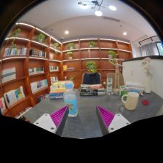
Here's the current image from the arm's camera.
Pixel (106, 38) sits 205 cm from the camera.
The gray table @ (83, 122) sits 24 cm from the camera.
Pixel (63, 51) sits 241 cm from the camera.
